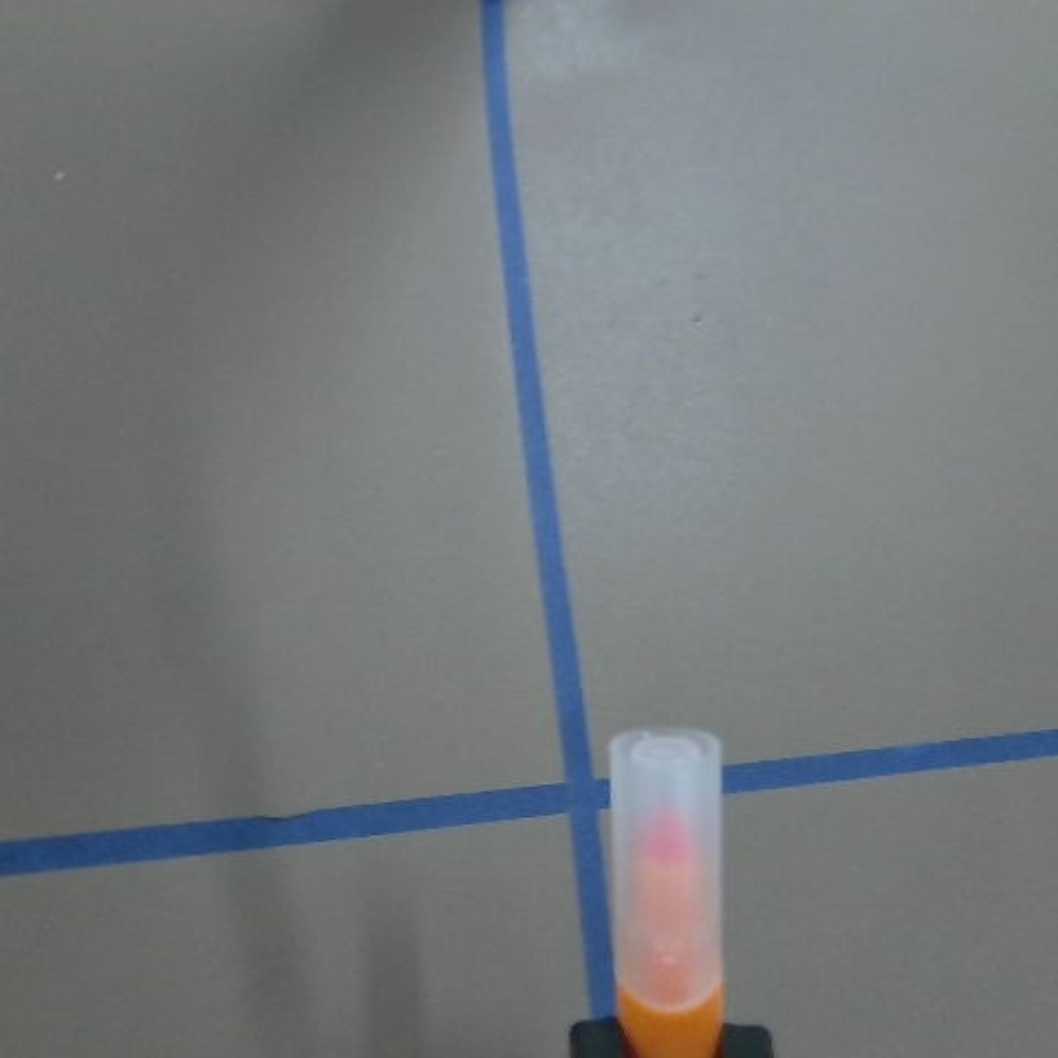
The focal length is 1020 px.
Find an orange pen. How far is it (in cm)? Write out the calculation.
Position in the image: (666, 770)
Endpoints: (614, 894), (720, 893)
Apparent size = sqrt((720 - 614)^2 + (894 - 893)^2) = 106 px
Real size ≈ 1.9 cm
Depth = focal length * real size / apparent size = 1020 * 1.9 / 106 = 18.3 cm
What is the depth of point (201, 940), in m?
0.309
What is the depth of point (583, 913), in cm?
33.6
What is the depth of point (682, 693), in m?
0.370
